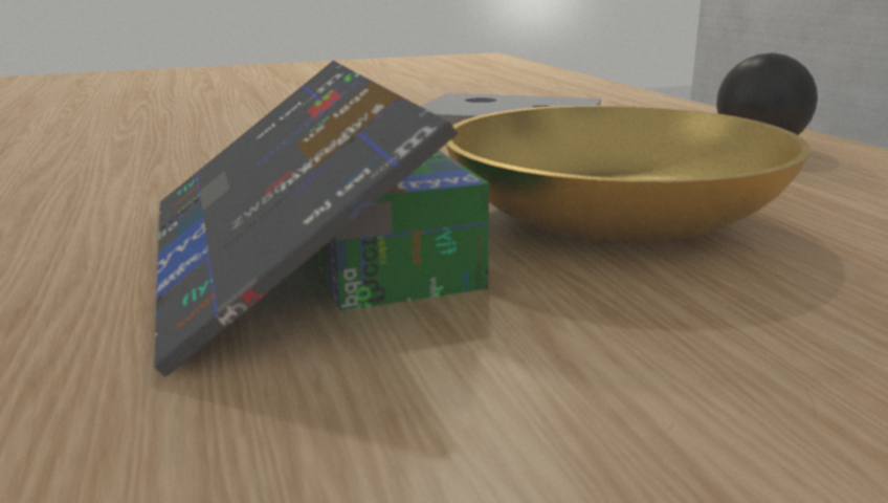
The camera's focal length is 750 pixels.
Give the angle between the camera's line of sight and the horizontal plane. 21°.
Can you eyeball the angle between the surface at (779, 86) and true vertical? 26°.
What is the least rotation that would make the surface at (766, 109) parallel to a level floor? 90°.
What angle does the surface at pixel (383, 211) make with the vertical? 0°.
